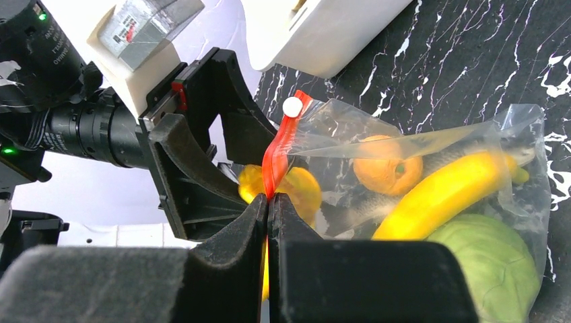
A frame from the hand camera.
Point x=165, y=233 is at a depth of forty-six centimetres.
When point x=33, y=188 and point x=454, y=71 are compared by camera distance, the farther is point x=33, y=188.
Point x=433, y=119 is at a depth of thirty-five centimetres.
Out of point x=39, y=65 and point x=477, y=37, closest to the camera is point x=39, y=65.
